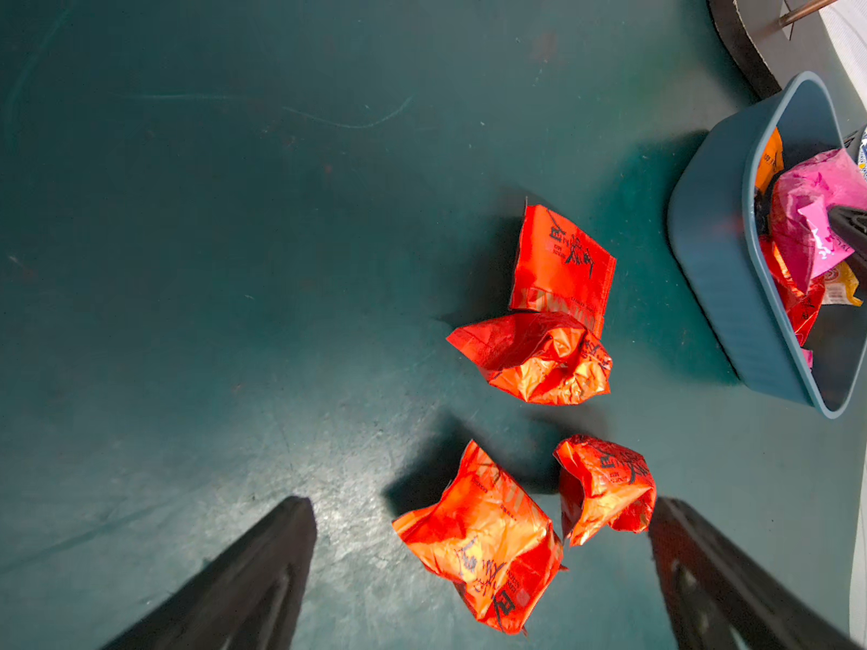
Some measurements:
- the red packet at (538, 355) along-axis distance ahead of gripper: 80 mm
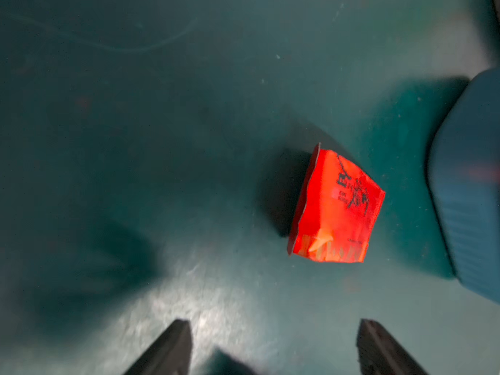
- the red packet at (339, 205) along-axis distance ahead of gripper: 57 mm
